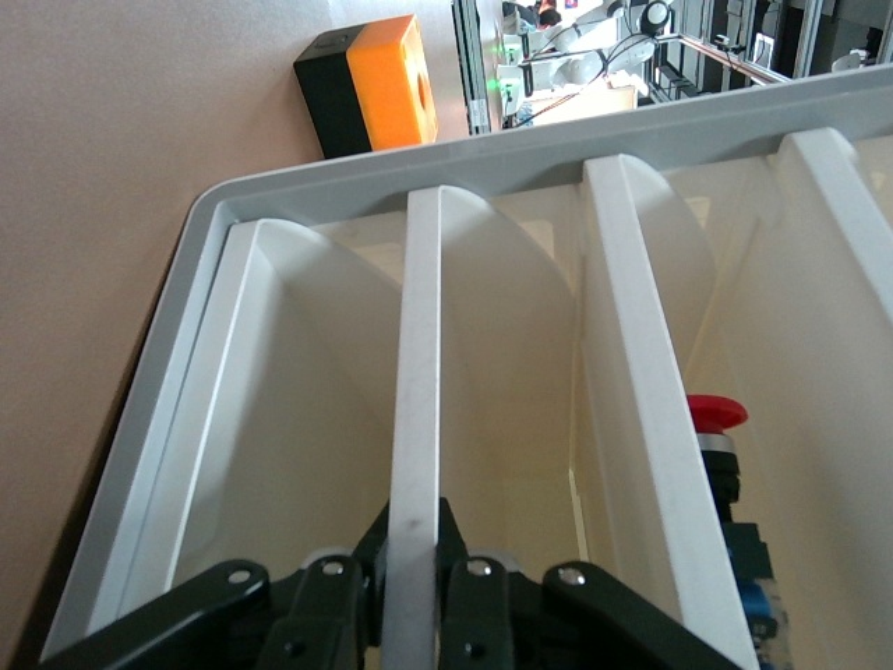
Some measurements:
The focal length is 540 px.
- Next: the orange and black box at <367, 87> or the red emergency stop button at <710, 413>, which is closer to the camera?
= red emergency stop button
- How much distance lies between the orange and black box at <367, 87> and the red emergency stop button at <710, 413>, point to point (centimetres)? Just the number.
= 25.8
